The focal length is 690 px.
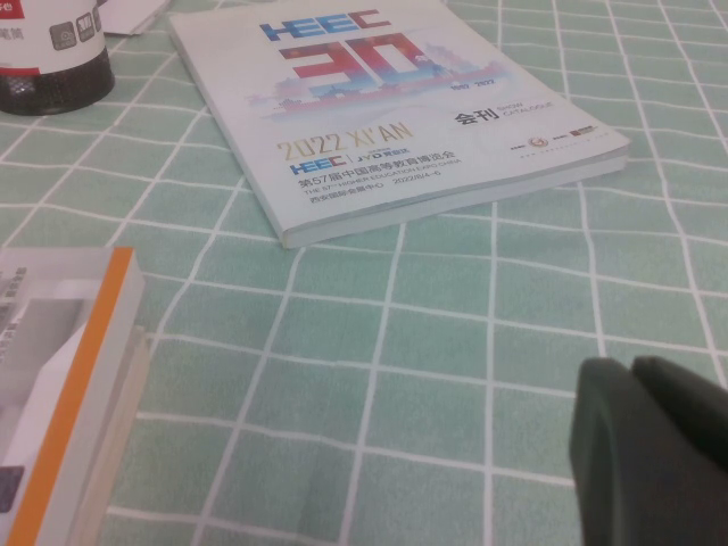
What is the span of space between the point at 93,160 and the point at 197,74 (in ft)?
0.337

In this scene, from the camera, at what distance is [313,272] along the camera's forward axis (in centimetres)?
33.0

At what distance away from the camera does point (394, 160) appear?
382mm

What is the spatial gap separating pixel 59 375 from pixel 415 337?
0.142 meters

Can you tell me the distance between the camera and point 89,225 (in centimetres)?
35.6

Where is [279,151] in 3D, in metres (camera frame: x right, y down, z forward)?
(-0.043, -0.073, 0.389)

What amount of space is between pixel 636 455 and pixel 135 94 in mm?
444

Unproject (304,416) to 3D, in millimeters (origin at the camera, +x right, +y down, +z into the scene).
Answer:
(-20, 53, 265)

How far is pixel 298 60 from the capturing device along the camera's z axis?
1.559ft

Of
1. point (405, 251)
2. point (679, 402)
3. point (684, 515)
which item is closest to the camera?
point (684, 515)

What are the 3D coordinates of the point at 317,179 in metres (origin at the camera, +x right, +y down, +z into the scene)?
(-0.020, -0.055, 0.368)

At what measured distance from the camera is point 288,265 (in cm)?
33.3

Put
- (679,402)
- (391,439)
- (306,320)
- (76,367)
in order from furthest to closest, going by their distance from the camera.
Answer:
(306,320) → (391,439) → (76,367) → (679,402)

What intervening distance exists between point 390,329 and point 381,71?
231mm

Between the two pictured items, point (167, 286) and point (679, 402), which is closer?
point (679, 402)

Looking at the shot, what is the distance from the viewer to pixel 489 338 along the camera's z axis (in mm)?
299

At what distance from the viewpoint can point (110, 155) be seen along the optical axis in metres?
0.406

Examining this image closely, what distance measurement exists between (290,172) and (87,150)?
5.13 inches

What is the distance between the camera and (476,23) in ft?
1.849

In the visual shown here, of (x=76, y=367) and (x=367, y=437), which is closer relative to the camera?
(x=76, y=367)

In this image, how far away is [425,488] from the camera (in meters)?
0.244

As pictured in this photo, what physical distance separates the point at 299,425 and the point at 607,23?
0.470 m

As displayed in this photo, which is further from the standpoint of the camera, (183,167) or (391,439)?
(183,167)
